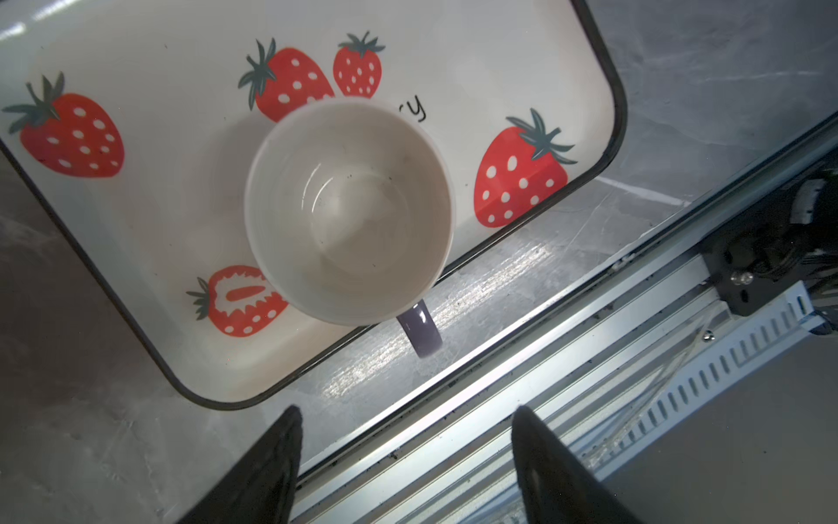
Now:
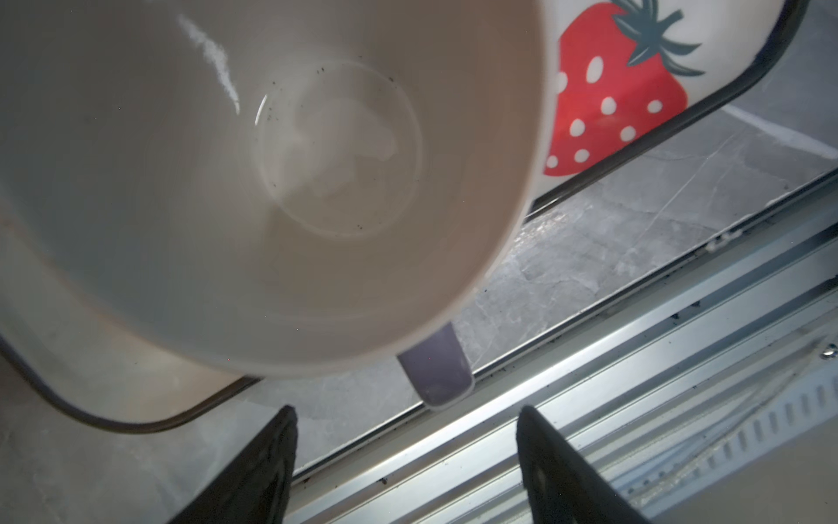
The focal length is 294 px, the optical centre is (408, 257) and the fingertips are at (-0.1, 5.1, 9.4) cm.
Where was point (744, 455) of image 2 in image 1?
[666, 422]
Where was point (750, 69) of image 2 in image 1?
[601, 159]
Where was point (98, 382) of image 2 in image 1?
[205, 374]
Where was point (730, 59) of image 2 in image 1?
[590, 154]
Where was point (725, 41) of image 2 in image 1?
[586, 144]
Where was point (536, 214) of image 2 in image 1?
[485, 250]
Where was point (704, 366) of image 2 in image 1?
[622, 352]
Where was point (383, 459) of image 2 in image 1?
[392, 437]
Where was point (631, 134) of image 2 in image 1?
[536, 200]
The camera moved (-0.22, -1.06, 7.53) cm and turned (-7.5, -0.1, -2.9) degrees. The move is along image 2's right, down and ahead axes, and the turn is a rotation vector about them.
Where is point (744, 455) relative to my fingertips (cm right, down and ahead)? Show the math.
Same point in image 1: (666, 422)
Lens distortion: small
Corrected for the turn = (666, 422) rotated by (7.5, 0.1, 2.9) degrees = (643, 387)
Disparity in x = 643 − 744 = -101 px
Pixels from centre = 643 − 408 = 235 px
Depth = (focal length × move right − pixels from centre × move ahead) ÷ disparity = (294 × (-0.22) − 235 × 7.53) ÷ (-101) = (-64.68 − 1769.55) ÷ (-101) = -1834.23 ÷ (-101) = 18.2 cm
Right of the camera ≈ 20.8 cm
Down from the camera ≈ 11.5 cm
Offset = (right, down, depth) − fingertips = (20.8, 11.5, 18.2) − (-0.1, 5.1, 9.4) = (20.9, 6.4, 8.8) cm
Between the fingers? no
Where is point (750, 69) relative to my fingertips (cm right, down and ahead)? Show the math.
Same point in image 1: (601, 159)
Lens distortion: small
Corrected for the turn = (601, 159) rotated by (7.5, 0.1, 2.9) degrees = (618, 125)
Disparity in x = 618 − 750 = -132 px
Pixels from centre = 618 − 408 = 210 px
Depth = (focal length × move right − pixels from centre × move ahead) ÷ disparity = (294 × (-0.22) − 210 × 7.53) ÷ (-132) = (-64.68 − 1581.3) ÷ (-132) = -1645.98 ÷ (-132) = 12.5 cm
Right of the camera ≈ 14.6 cm
Down from the camera ≈ -7.5 cm
Offset = (right, down, depth) − fingertips = (14.6, -7.5, 12.5) − (-0.1, 5.1, 9.4) = (14.7, -12.6, 3.1) cm
Between the fingers? no
